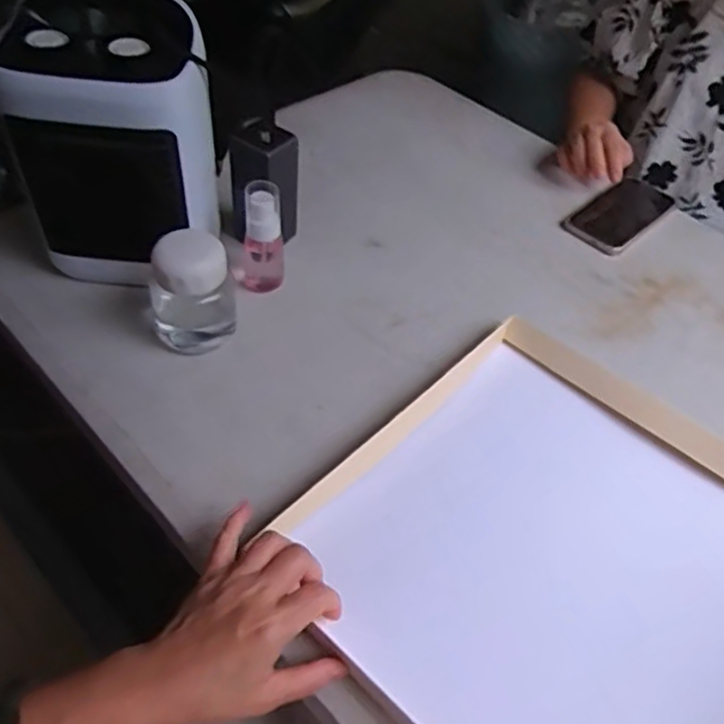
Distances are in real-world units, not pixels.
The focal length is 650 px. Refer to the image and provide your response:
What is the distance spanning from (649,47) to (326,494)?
81.1cm

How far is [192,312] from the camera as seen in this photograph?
625mm

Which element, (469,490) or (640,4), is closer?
(469,490)

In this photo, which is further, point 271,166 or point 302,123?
point 302,123

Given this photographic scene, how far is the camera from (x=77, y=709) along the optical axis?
374 mm

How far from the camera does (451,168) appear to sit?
880 mm

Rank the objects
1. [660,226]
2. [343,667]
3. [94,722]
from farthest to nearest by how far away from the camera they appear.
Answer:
[660,226]
[343,667]
[94,722]

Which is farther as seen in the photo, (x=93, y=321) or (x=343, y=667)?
(x=93, y=321)

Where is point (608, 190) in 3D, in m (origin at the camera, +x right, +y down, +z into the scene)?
(0.335, -0.233, 0.876)

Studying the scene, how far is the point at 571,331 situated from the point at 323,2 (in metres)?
1.664

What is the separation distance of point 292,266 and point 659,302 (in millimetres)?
414

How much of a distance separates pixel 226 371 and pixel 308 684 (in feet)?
0.972

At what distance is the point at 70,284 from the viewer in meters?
0.671

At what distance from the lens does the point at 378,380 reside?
61.8cm

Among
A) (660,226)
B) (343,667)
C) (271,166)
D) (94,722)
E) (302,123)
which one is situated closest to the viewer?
(94,722)

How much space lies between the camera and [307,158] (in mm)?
871

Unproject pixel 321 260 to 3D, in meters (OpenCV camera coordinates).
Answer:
(-0.046, -0.115, 0.735)

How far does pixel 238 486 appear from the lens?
529 millimetres

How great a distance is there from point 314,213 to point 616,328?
37.8 cm

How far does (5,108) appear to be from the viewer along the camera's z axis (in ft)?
1.724

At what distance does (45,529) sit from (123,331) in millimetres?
1026

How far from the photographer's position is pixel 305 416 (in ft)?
1.920

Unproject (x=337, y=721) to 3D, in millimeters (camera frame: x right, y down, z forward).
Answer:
(-16, 231, 420)
